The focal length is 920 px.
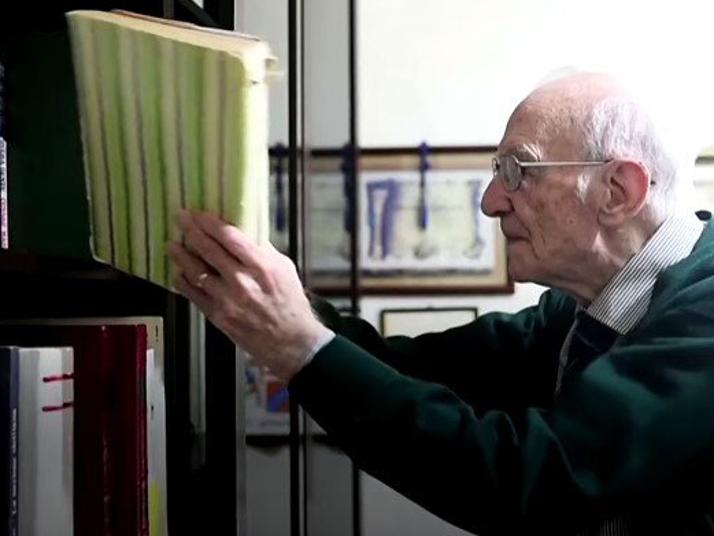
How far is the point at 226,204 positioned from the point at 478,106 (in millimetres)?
1366

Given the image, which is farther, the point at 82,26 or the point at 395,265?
the point at 395,265

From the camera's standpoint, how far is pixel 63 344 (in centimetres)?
103

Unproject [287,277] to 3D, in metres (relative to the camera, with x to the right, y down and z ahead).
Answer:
(-0.07, 0.01, 0.96)

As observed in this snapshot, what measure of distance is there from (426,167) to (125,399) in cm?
122

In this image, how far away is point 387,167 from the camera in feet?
7.07

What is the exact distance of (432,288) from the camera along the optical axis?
84.0 inches

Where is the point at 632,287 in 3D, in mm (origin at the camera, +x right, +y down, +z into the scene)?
(362, 25, 1194)

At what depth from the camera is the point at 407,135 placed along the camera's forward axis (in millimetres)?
2157

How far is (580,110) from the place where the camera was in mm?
1191

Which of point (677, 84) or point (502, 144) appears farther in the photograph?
point (677, 84)

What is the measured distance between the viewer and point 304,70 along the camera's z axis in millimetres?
1666

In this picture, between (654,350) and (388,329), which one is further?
(388,329)

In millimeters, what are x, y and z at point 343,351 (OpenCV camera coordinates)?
(-15, 91, 1008)

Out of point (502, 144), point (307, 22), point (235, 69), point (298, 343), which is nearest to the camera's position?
point (235, 69)

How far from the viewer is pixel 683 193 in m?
1.24

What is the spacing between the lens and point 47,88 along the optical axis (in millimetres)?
1035

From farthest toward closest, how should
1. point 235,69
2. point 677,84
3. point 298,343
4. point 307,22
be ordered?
point 677,84
point 307,22
point 298,343
point 235,69

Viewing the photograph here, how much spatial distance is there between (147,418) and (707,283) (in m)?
0.69

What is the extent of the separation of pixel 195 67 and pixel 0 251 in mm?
235

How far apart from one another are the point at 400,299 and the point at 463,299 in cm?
15

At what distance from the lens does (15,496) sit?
35.1 inches

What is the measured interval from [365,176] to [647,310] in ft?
3.59
